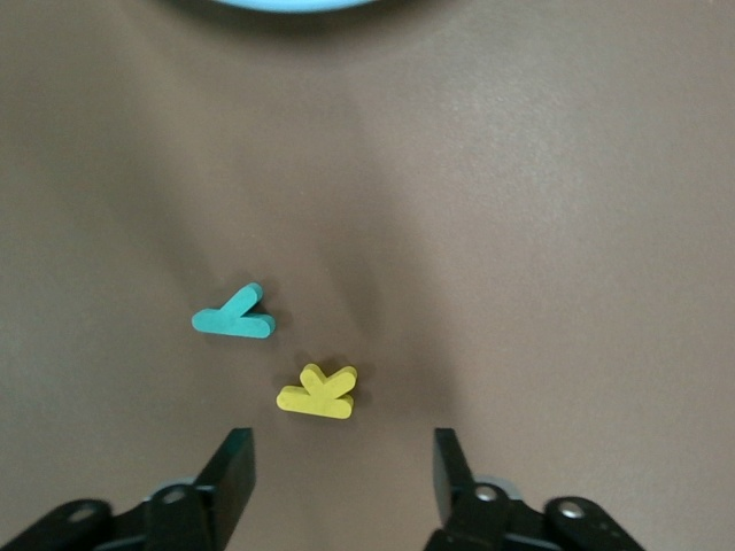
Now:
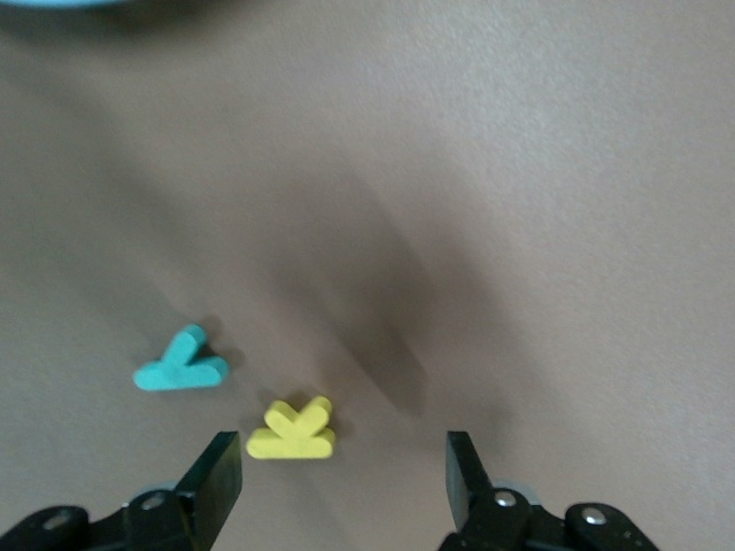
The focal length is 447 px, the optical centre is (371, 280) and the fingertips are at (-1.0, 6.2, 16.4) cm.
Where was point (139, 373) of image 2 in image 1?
[198, 316]
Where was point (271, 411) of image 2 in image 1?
[306, 369]
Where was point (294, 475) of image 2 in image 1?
[314, 430]
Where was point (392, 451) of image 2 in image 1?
[399, 424]
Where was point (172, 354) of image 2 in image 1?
[231, 305]
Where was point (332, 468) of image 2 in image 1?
[347, 430]
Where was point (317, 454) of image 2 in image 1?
[337, 414]
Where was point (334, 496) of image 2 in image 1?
[341, 456]
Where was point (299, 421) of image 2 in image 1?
[329, 383]
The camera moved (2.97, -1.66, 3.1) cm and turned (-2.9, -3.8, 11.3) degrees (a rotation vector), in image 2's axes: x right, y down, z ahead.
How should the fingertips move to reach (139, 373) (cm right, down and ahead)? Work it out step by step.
In image 1: (198, 316)
Lens distortion: small
Corrected for the turn = (198, 316) rotated by (2.9, 3.8, -11.3) degrees = (240, 322)
Parallax in x = 240 − 139 = 101 px
Pixels from centre = 240 − 371 = -131 px
Depth = (focal length × move right − pixels from centre × move ahead) ÷ parallax = (447 × 2.97 − (-131) × 3.1) ÷ 101 = (1327.59 − (-406.1)) ÷ 101 = 1733.69 ÷ 101 = 17.2 cm
Right of the camera = (x − centre x) × depth ÷ focal length = (139 − 371) × 17.2 ÷ 447 = -8.9 cm
Down from the camera = (y − centre y) × depth ÷ focal length = (373 − 280) × 17.2 ÷ 447 = 3.6 cm
From the fingertips = (right, down, depth) − fingertips = (-8.9, 3.6, 17.2) − (-1.0, 6.2, 16.4) = (-7.9, -2.6, 0.8) cm
Between the fingers? no
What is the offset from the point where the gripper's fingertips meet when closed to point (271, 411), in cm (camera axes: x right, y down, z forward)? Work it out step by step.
In image 1: (306, 369)
Lens distortion: small
Corrected for the turn = (306, 369) rotated by (2.9, 3.8, -11.3) degrees = (352, 353)
Parallax in x = 352 − 271 = 81 px
Pixels from centre = 352 − 371 = -19 px
Depth = (focal length × move right − pixels from centre × move ahead) ÷ parallax = (447 × 2.97 − (-19) × 3.1) ÷ 81 = (1327.59 − (-58.9)) ÷ 81 = 1386.49 ÷ 81 = 17.1 cm
Right of the camera = (x − centre x) × depth ÷ focal length = (271 − 371) × 17.1 ÷ 447 = -3.8 cm
Down from the camera = (y − centre y) × depth ÷ focal length = (411 − 280) × 17.1 ÷ 447 = 5.0 cm
From the fingertips = (right, down, depth) − fingertips = (-3.8, 5.0, 17.1) − (-1.0, 6.2, 16.4) = (-2.8, -1.2, 0.7) cm
Between the fingers? maybe
